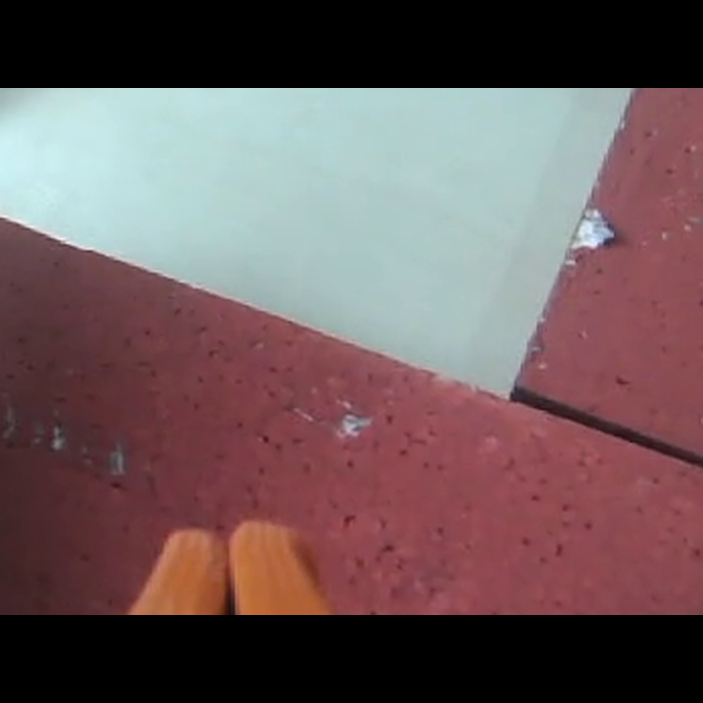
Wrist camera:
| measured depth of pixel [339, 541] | 20.4 centimetres |
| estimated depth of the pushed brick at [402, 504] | 20.4 centimetres |
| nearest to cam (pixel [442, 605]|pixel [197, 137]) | Pixel [442, 605] |
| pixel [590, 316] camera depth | 22.1 centimetres |
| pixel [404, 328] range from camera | 27.0 centimetres |
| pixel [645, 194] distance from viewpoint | 22.4 centimetres |
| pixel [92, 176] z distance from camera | 28.8 centimetres |
